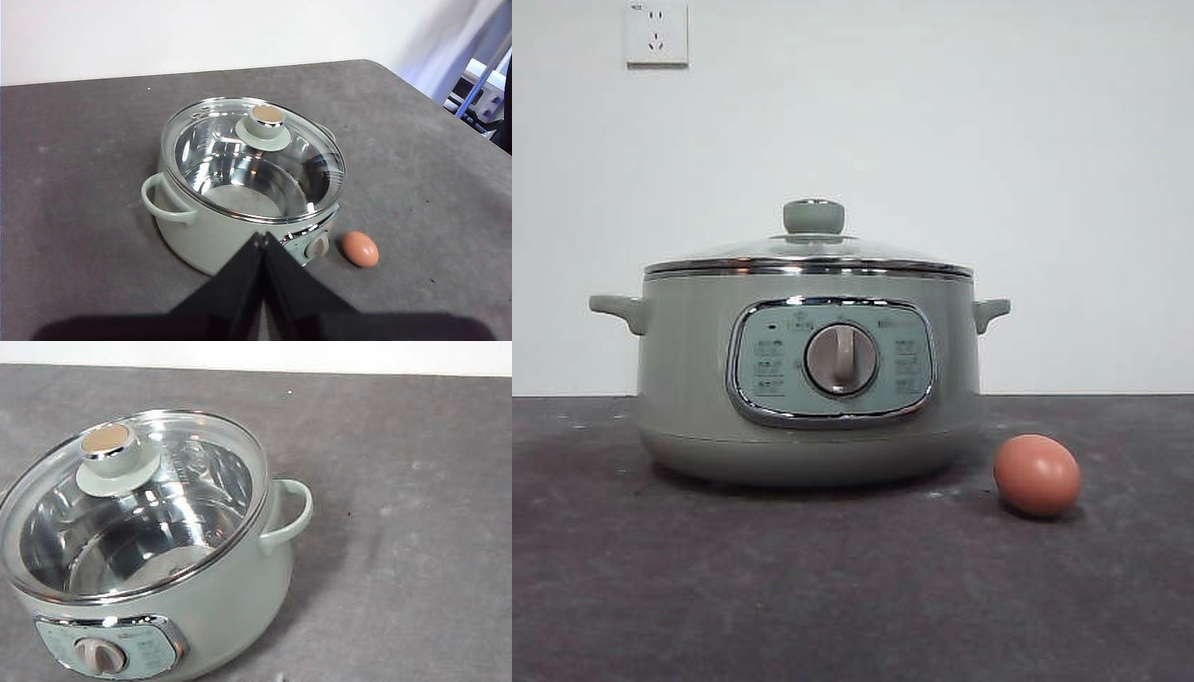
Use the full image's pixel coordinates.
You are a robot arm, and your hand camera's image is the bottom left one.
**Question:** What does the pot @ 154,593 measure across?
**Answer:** approximately 0.216 m

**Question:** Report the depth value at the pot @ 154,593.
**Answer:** approximately 0.399 m

